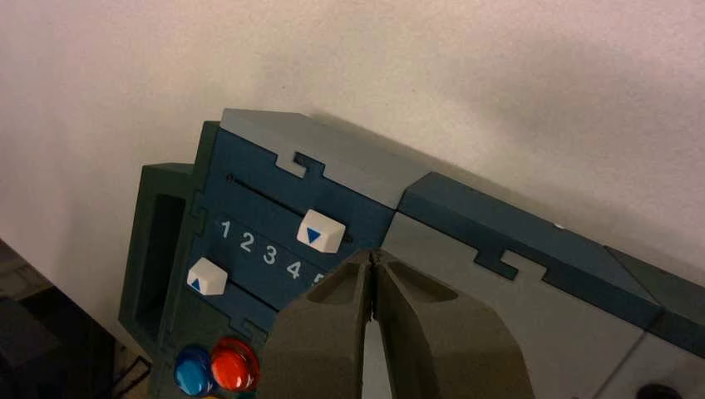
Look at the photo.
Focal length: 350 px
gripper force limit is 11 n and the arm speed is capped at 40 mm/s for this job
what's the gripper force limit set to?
the gripper force limit is 11 n.

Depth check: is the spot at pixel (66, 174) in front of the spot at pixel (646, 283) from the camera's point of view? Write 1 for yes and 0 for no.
0

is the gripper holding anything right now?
no, the jaws look closed together with nothing visible between them.

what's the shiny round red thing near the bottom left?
it looks like a red push button on the board.

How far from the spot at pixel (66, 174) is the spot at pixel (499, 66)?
roughly 42.6 centimetres

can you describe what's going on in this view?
a closed dark gripper is hovering over a board made of blue, grey and dark green sections with interlocking edges. the blue section has two white sliders and a row of printed numbers, with red and blue buttons near the bottom left. the board sits on a plain pale surface.

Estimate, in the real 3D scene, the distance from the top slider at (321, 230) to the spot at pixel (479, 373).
roughly 9.3 centimetres

